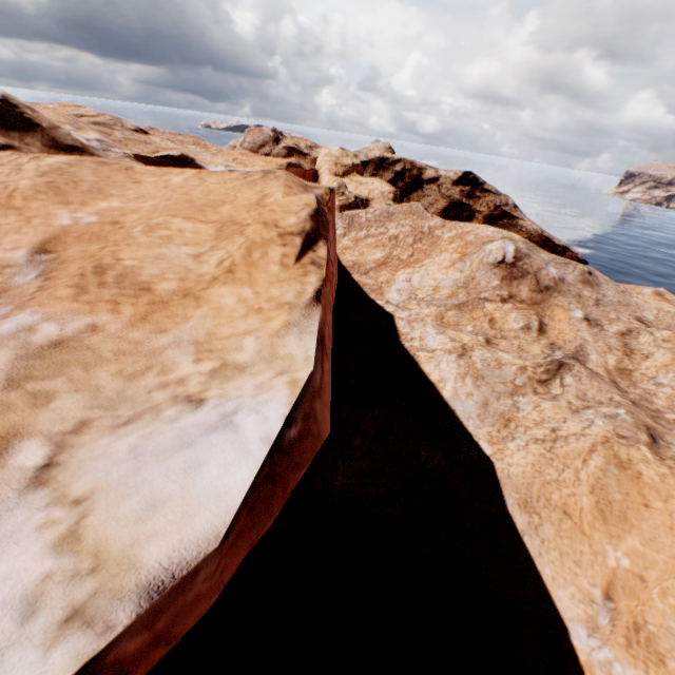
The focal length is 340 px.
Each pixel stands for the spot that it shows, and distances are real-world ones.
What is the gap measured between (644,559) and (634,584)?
30.4 inches

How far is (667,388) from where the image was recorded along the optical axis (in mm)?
14391

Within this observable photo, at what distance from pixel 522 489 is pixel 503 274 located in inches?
476

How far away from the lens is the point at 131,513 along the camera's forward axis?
240 cm

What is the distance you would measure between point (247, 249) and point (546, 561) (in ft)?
39.1

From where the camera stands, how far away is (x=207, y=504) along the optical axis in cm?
250

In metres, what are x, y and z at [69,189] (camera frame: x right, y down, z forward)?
(-5.22, -2.88, 6.57)

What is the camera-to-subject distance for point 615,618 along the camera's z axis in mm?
8758

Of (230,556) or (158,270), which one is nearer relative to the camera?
(230,556)

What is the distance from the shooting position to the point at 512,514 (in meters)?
10.9

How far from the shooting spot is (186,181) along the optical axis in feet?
25.3

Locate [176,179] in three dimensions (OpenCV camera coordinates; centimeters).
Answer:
(-372, -364, 780)

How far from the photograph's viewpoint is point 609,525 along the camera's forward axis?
9.91 metres

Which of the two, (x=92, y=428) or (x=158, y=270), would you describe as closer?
(x=92, y=428)

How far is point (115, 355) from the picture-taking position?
3.86 meters

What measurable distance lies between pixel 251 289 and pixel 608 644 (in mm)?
12280

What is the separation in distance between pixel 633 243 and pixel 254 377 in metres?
90.9

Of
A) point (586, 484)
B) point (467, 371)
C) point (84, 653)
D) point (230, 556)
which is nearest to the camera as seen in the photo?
point (84, 653)

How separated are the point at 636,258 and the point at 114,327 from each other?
76.8 meters

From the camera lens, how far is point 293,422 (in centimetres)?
347

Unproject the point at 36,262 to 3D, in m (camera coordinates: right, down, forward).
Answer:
(-4.15, -1.04, 4.66)

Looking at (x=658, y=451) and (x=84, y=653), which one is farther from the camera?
(x=658, y=451)

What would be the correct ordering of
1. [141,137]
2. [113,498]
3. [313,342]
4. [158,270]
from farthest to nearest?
[141,137] > [158,270] > [313,342] > [113,498]
